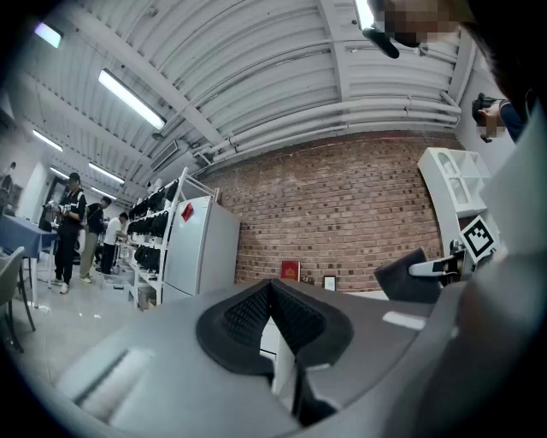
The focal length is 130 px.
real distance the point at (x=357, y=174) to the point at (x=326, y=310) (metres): 1.58
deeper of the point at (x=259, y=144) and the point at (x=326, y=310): point at (x=259, y=144)
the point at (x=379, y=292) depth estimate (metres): 0.79
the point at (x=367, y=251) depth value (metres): 0.99
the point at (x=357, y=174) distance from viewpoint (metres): 1.24
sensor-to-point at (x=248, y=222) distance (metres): 1.59
